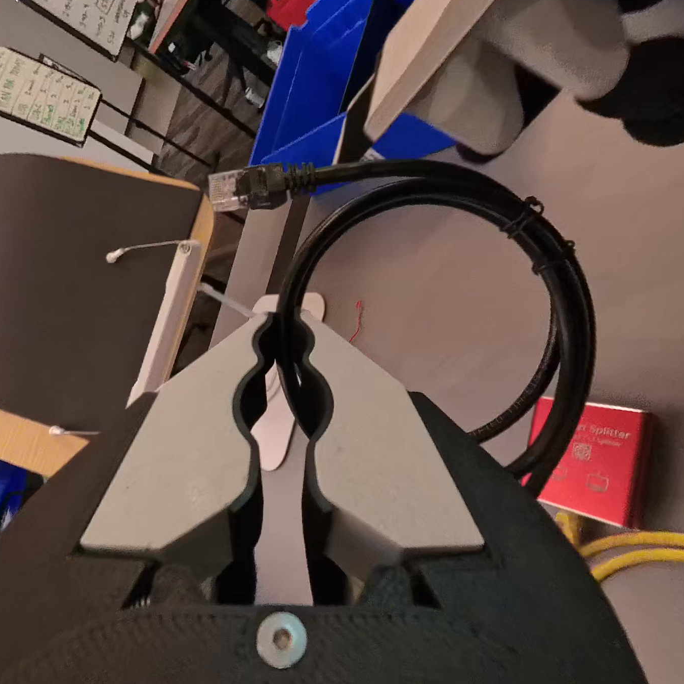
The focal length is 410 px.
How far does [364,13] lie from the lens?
0.523 m

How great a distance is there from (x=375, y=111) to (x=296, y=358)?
7.4 centimetres

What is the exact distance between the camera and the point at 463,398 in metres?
0.345

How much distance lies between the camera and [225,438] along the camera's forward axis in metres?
0.079

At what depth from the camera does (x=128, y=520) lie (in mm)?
61

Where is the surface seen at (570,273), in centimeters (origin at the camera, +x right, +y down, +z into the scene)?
(7.8, -2.3, 15.8)

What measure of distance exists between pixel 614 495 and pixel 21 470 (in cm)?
215.0

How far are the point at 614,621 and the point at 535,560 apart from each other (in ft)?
0.034

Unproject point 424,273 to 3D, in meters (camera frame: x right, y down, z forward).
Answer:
(0.073, -0.064, 0.410)

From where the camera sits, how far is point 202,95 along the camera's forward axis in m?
1.678

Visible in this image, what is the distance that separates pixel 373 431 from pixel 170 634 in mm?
51

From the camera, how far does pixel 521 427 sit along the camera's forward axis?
12.11 inches

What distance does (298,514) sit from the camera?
1.402 ft

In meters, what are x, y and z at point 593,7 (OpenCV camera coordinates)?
(0.066, -0.091, 0.126)

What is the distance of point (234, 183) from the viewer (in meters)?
0.147

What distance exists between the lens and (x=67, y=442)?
1.257 ft
